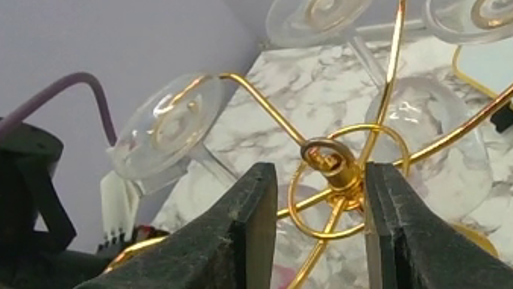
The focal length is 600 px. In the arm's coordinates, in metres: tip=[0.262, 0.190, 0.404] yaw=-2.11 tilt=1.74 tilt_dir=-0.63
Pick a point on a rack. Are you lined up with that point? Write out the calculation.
Rack: pixel (321, 158)
Where the gripper would land, going straight down: below the image
Error right in the image: about -0.033 m
Error up in the image: about 0.070 m
Image right, in the arm's axes = (cos(yaw), sin(yaw)) = (cos(-2.11), sin(-2.11)) = (-0.513, -0.858)
Image up, in the arm's axes = (-sin(yaw), cos(yaw)) = (0.858, -0.513)
Move = error right * image right + error up * image up = -0.033 * (-0.513, -0.858) + 0.070 * (0.858, -0.513) = (0.077, -0.008) m
Goal = tip + move = (0.262, 0.190) + (0.077, -0.008) = (0.339, 0.182) m
Distance to move = sqrt(0.077^2 + (-0.008)^2) = 0.077 m
Lined up (within 0.02 m)? 0.077 >= 0.02, so no
